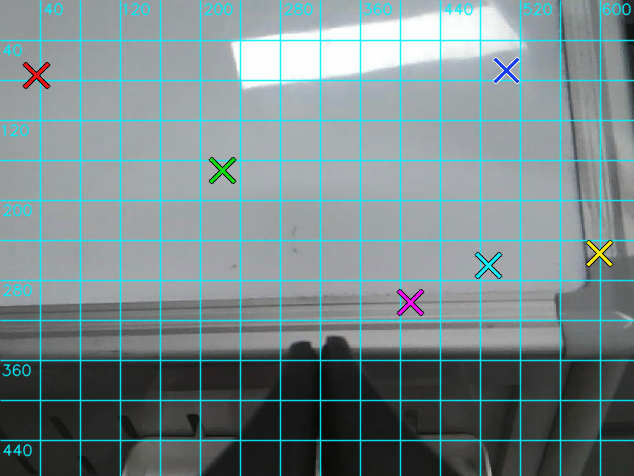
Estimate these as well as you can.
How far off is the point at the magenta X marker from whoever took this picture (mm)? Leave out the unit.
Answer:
178
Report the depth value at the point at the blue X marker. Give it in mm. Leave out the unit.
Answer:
191
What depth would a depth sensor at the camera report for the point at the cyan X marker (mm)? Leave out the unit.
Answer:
178
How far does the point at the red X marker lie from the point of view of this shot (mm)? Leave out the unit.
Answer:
206
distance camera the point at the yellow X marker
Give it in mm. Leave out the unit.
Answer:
175
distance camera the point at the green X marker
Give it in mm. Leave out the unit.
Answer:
194
